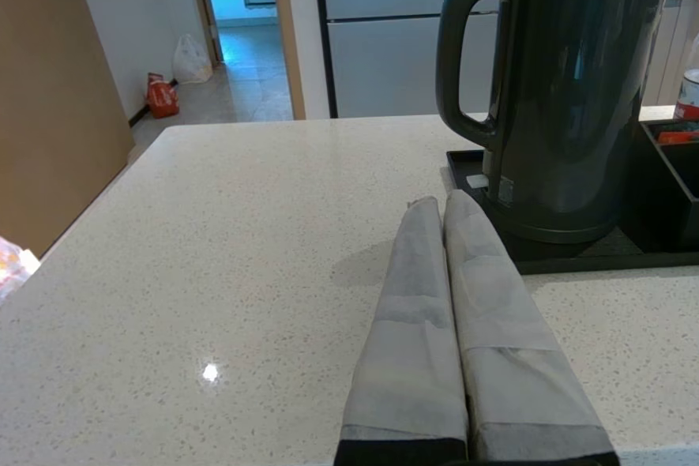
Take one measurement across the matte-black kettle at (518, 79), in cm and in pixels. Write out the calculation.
True size ≈ 18.3 cm
Endpoints: (437, 61), (639, 106)
Apparent size = √((639 − 437)² + (106 − 61)²) = 207 px
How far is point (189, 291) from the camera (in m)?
0.47
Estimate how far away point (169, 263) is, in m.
0.51
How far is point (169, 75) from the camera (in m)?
4.11
